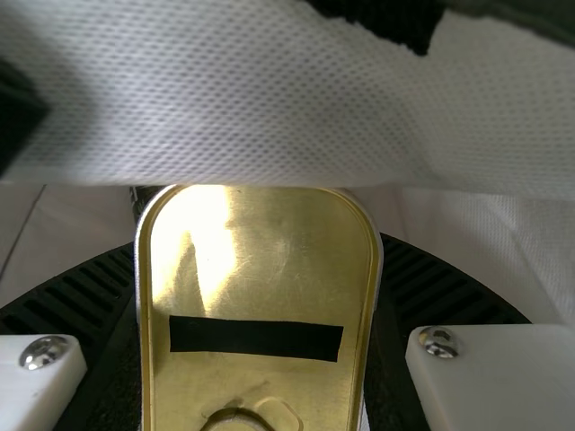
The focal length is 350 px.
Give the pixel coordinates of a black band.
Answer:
(256, 338)

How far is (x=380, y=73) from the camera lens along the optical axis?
2.46 inches

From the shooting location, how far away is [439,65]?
0.209ft

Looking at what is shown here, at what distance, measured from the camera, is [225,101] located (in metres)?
0.060

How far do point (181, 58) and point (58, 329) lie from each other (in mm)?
60

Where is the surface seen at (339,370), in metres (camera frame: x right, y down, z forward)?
(0.013, 0.038, 0.086)

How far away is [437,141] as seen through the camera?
7.1cm

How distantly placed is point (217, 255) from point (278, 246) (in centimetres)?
1.4

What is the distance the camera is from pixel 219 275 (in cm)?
8.2

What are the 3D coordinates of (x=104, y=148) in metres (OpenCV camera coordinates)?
(-0.032, -0.012, 0.062)

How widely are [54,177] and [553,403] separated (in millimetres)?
90

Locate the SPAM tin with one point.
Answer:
[261,279]

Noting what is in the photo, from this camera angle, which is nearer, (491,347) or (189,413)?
(491,347)

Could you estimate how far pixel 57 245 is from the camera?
24.6 cm

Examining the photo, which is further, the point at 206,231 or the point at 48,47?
the point at 206,231

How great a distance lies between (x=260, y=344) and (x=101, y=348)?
0.035 meters

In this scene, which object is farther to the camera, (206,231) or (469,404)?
(206,231)

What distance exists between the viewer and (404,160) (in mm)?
73

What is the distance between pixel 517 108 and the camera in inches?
2.54
